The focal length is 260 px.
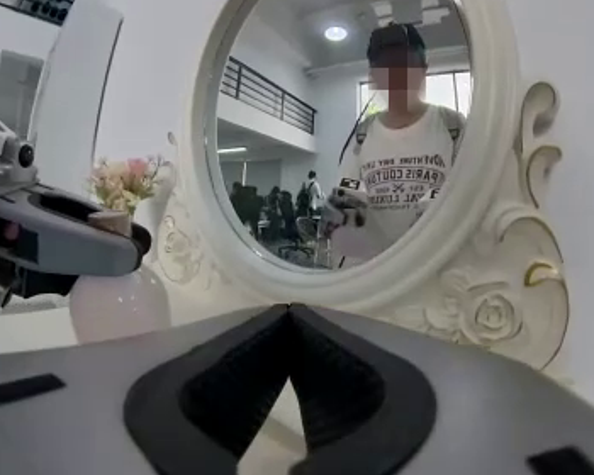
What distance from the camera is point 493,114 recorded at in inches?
7.83

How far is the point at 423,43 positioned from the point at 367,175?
0.190 metres

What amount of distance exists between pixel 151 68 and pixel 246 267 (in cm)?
65.8

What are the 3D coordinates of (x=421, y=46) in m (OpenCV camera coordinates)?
(0.164, -0.233, 0.249)

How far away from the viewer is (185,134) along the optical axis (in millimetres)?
445

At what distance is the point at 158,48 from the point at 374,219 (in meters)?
0.765

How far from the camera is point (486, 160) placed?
0.211m

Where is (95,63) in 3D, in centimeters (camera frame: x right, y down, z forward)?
(-92.3, -73.5, 79.2)

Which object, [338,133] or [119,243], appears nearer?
[119,243]

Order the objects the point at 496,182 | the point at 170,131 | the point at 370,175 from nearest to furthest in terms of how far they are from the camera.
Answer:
1. the point at 496,182
2. the point at 370,175
3. the point at 170,131

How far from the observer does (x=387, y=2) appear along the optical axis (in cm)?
25.9

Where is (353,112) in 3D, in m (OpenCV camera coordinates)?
(0.080, -0.168, 0.317)

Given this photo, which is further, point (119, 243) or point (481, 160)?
point (481, 160)

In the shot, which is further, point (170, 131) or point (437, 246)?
point (170, 131)

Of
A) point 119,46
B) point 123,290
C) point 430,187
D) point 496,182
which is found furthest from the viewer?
point 119,46

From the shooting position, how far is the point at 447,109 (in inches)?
9.55

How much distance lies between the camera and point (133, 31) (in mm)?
702

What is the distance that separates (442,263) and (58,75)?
54.99 inches

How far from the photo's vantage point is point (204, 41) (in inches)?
15.72

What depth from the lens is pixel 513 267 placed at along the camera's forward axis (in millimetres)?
215

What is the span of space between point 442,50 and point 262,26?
34.2cm

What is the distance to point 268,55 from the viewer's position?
382 mm

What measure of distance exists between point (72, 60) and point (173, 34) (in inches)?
27.35
